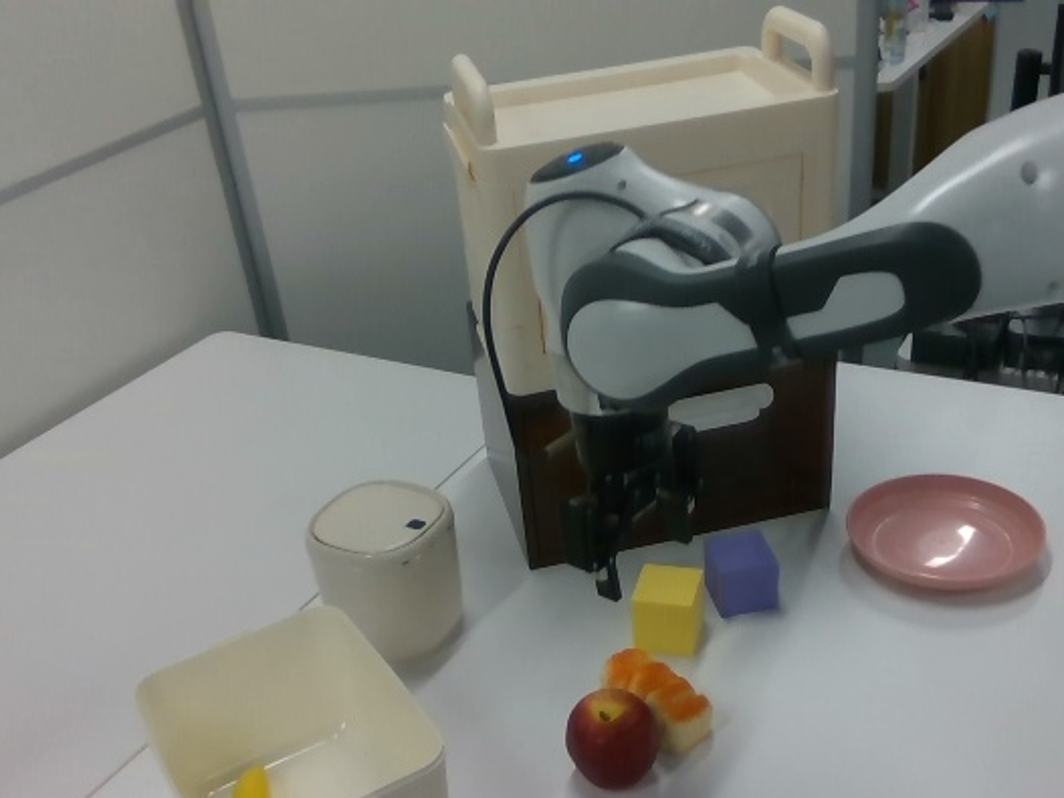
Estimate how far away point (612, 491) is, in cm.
94.6
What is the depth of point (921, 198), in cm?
65.7
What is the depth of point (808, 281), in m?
0.678
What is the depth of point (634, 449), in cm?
92.0
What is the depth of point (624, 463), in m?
0.926
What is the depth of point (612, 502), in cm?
94.9
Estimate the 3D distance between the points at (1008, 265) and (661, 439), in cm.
33.3
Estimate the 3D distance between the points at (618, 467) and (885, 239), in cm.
32.7
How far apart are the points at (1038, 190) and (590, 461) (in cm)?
40.3
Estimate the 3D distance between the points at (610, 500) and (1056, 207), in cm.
41.4
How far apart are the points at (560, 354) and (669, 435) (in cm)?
11.2
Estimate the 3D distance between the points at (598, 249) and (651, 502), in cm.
23.4
